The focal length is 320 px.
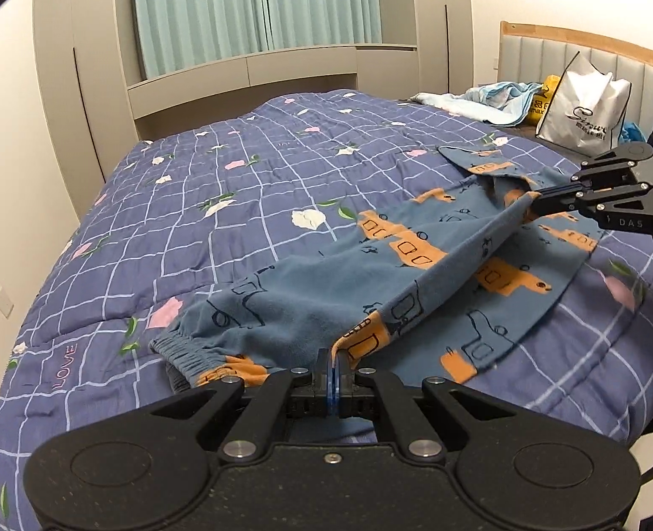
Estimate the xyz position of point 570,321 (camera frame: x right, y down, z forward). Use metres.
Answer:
(0.194, 0.042, 0.194)

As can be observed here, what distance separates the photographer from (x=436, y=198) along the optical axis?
36.0 centimetres

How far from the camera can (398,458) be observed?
5.5cm

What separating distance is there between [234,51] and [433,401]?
7.678 feet

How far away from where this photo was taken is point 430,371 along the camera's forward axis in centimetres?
18.4

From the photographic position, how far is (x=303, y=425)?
0.159m

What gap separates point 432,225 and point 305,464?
0.295m

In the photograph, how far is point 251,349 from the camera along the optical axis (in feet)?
0.642

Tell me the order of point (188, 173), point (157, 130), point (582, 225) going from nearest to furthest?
point (582, 225) < point (188, 173) < point (157, 130)

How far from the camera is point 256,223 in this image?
0.371 metres

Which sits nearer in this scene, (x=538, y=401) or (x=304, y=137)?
(x=538, y=401)

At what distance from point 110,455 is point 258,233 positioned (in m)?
0.318

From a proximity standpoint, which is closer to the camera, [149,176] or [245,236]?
[245,236]

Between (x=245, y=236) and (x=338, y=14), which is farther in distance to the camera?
(x=338, y=14)

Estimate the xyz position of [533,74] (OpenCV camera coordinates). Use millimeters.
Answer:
(1137, -1095, 1243)

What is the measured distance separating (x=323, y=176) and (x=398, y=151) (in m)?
0.156

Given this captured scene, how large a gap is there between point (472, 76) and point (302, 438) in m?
2.622

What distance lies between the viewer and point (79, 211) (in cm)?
147.5

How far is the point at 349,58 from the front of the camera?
5.368 ft

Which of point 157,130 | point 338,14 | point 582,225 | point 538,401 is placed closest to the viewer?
point 538,401

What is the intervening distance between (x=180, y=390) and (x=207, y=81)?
177.6 centimetres

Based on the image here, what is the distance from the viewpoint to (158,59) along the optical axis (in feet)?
5.150

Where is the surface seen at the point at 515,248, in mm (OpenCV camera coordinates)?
(183, -19, 269)
